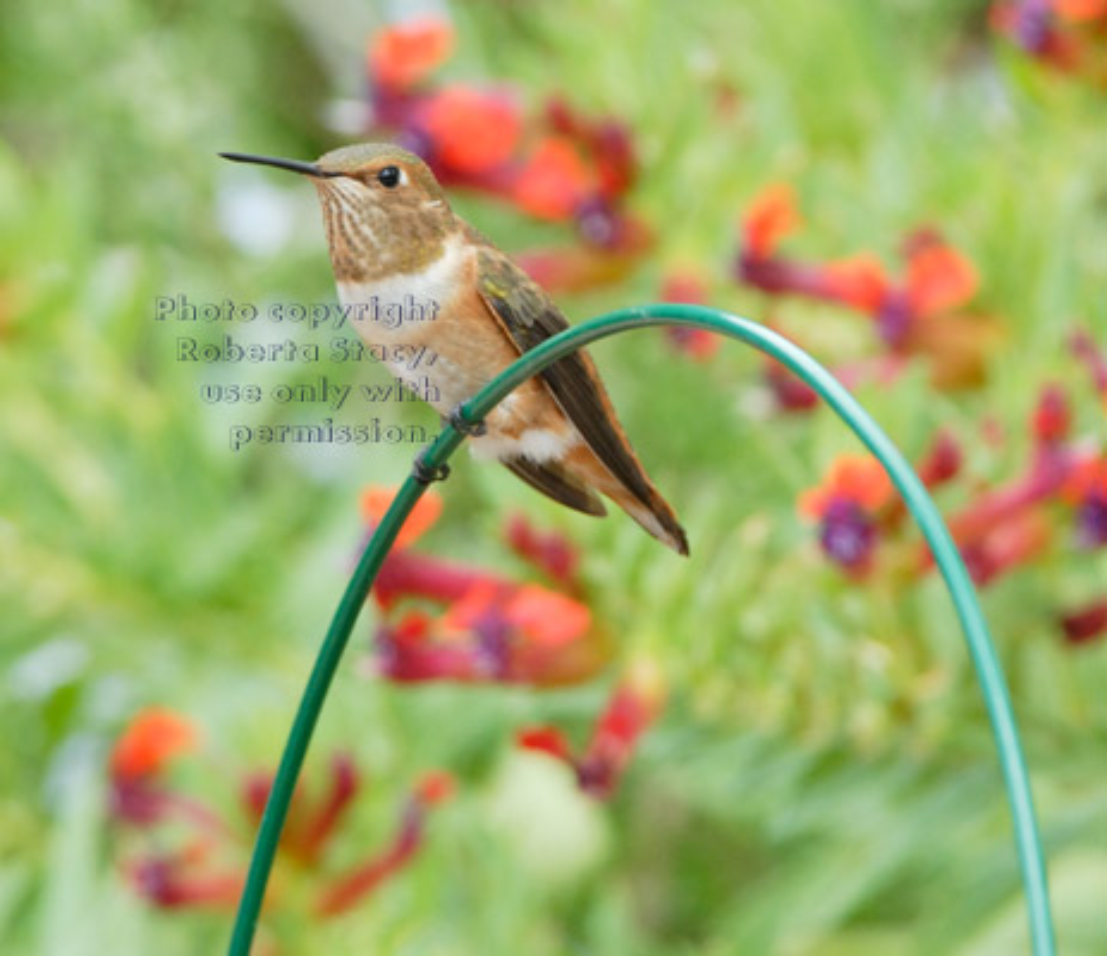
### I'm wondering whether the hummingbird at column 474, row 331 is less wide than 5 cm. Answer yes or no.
yes

